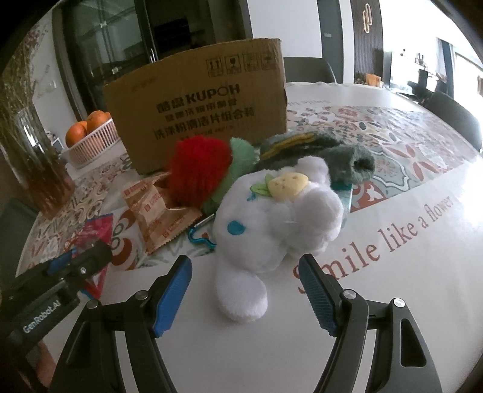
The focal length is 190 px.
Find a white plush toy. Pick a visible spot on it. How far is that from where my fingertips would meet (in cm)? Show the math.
Where the fingertips would meet: at (245, 259), depth ≈ 12.9 cm
White plush toy: at (277, 217), depth ≈ 10.9 cm
Ahead = object depth - fingertip depth = 10.9 - 12.9 = -2.0 cm
Right of the fingertips ≈ 1.8 cm
Down from the fingertips ≈ -3.1 cm
Total distance = sqrt(ahead^2 + right^2 + down^2) = sqrt((-2.0)^2 + 1.8^2 + (-3.1)^2) = 4.1 cm
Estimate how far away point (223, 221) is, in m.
0.123
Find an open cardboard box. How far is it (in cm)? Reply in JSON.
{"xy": [196, 105], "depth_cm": 19.9}
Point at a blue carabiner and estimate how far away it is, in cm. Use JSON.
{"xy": [199, 239], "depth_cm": 16.6}
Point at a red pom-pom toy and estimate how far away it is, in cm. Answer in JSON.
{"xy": [199, 165], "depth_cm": 15.4}
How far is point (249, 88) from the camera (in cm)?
19.5
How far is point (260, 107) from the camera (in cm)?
21.7
